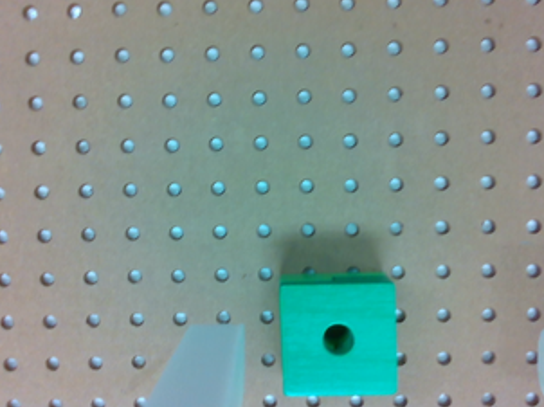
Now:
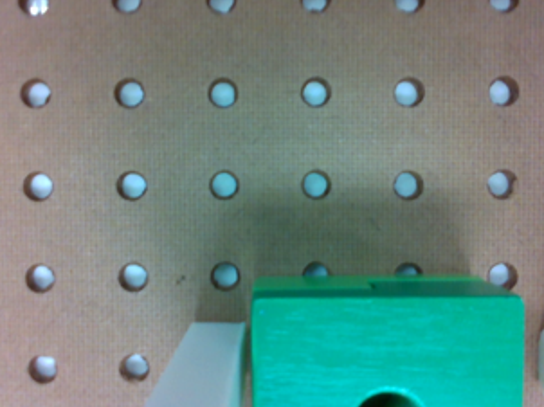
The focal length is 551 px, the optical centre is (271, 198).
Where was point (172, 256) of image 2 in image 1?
[239, 265]
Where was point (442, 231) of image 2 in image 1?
[368, 251]
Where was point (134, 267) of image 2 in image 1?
[221, 270]
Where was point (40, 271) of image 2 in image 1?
[177, 273]
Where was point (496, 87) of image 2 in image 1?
[393, 182]
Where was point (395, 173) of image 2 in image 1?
[345, 224]
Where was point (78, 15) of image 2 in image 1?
[193, 152]
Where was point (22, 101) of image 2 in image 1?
[168, 193]
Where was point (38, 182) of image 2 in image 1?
[176, 231]
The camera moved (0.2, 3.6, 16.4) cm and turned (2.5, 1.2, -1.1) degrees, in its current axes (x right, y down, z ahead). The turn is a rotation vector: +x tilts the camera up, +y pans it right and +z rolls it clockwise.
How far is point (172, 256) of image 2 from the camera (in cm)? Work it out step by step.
In image 1: (239, 265)
Lens distortion: small
With the camera's turn undone = (239, 265) rotated by (-2.5, -1.2, 1.1) degrees = (226, 289)
Disparity in x = 226 − 172 = 54 px
Pixels from centre = 226 − 271 = -45 px
Depth = (focal length × move right − pixels from centre × move ahead) ÷ disparity = (551 × 0.2 − (-45) × 16.4) ÷ 54 = (110.2 − (-738)) ÷ 54 = 848.2 ÷ 54 = 15.7 cm
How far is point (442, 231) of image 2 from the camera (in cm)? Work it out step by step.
In image 1: (368, 251)
Lens distortion: small
With the camera's turn undone = (368, 251) rotated by (-2.5, -1.2, 1.1) degrees = (355, 277)
Disparity in x = 355 − 442 = -87 px
Pixels from centre = 355 − 271 = 84 px
Depth = (focal length × move right − pixels from centre × move ahead) ÷ disparity = (551 × 0.2 − 84 × 16.4) ÷ (-87) = (110.2 − 1377.6) ÷ (-87) = -1267.4 ÷ (-87) = 14.6 cm
